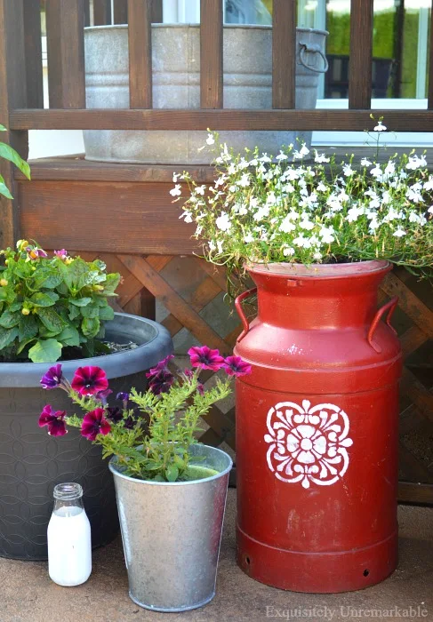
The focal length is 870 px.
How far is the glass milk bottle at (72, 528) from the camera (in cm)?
234.6
